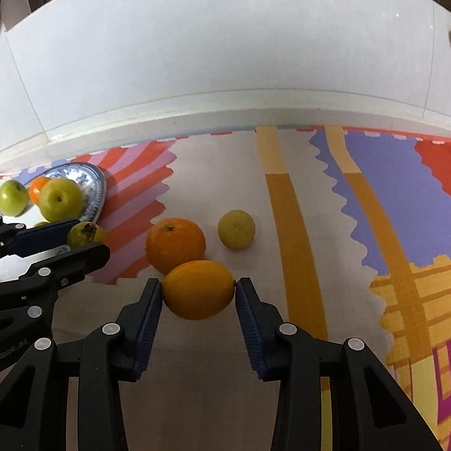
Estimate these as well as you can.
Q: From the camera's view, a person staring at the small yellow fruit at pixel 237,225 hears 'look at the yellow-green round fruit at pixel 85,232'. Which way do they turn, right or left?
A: left
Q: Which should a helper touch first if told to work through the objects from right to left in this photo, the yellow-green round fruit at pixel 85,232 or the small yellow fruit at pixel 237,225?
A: the small yellow fruit
